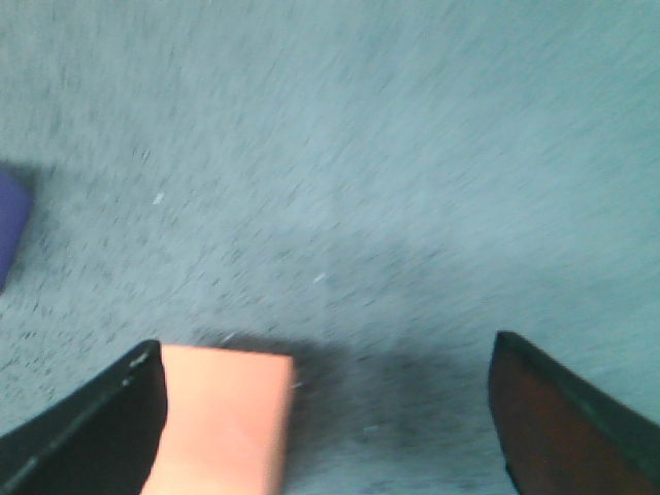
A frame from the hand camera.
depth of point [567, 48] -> It's roughly 362 mm from the lens.
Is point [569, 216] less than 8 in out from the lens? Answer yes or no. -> No
